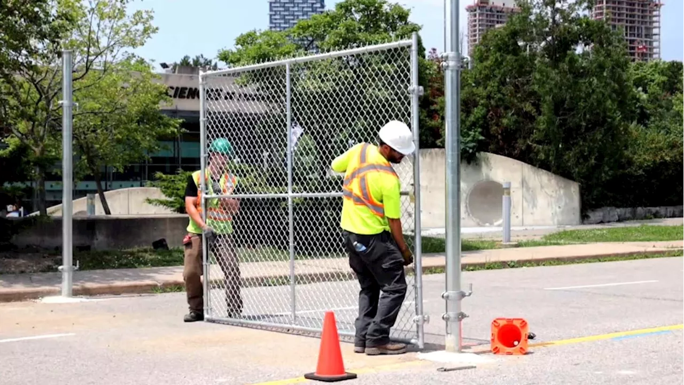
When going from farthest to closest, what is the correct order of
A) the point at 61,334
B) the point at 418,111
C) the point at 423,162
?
the point at 423,162
the point at 61,334
the point at 418,111

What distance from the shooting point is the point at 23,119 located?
16969mm

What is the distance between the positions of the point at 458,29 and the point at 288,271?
683cm

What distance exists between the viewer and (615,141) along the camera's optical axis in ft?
91.7

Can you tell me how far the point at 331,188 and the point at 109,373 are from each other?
389cm

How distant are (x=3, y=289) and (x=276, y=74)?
5.56 m

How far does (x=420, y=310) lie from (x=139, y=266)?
8.82 m

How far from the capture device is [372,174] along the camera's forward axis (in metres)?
7.38

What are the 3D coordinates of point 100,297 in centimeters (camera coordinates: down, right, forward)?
(145, -335, 1248)

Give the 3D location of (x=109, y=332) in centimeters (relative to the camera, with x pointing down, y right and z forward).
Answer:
(141, -233, 902)

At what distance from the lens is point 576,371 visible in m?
6.91

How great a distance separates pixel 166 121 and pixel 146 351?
18.9 meters

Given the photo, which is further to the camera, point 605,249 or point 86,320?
point 605,249

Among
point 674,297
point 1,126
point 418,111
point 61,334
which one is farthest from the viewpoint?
point 1,126

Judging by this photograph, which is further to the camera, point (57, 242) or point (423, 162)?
point (423, 162)

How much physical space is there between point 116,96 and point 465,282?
14441mm

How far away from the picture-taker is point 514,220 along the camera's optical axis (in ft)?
91.4

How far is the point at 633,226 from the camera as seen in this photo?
86.0 feet

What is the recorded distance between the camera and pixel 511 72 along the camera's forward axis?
28922mm

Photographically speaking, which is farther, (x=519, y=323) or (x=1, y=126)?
(x=1, y=126)

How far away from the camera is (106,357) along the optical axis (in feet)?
25.1

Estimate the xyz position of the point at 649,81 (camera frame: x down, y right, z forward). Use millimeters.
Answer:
(-8571, 23773, 69562)

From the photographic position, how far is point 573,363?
23.7ft
